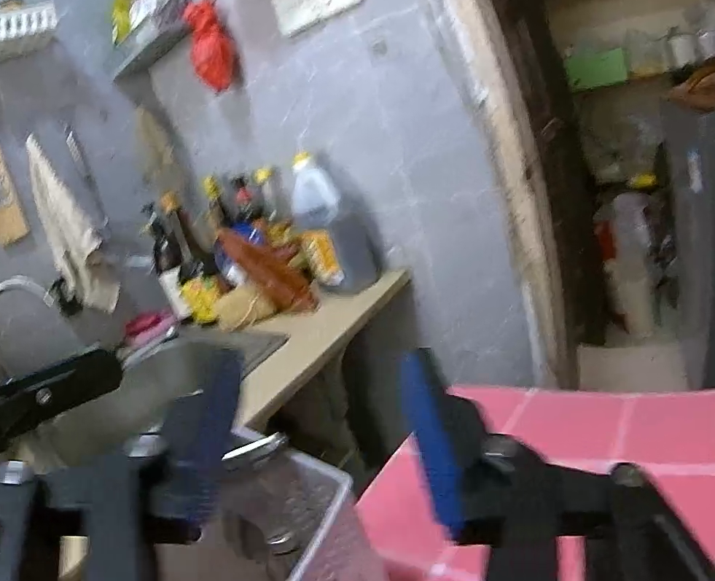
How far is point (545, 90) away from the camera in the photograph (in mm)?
1207

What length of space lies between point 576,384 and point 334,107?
751 mm

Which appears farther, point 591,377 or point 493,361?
point 591,377

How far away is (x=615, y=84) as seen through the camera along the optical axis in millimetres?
1376

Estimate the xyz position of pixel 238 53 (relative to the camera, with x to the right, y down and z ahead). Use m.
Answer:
(-0.227, -0.460, 0.767)

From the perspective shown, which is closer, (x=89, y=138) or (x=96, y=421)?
(x=96, y=421)

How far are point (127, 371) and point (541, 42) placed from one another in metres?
1.465

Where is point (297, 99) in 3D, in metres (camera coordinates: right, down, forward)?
(-0.105, -0.345, 0.757)

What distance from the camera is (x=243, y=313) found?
77.9 cm

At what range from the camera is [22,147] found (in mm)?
699

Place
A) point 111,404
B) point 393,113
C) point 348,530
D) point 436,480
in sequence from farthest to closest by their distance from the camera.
point 111,404, point 393,113, point 348,530, point 436,480

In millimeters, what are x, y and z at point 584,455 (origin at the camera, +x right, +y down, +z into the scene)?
(179, 131, 303)

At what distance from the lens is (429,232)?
0.751 m

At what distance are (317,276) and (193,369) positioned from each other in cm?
31.4

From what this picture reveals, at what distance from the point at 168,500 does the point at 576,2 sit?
202.3cm

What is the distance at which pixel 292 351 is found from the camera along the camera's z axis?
0.657 metres

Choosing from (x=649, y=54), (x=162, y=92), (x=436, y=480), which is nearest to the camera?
(x=436, y=480)

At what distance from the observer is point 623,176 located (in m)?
1.589

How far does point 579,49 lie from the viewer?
4.687 ft

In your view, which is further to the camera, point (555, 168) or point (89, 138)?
point (555, 168)

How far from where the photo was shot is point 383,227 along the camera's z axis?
796mm

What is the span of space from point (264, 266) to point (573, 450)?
21.90 inches

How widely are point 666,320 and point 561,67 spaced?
39.70 inches
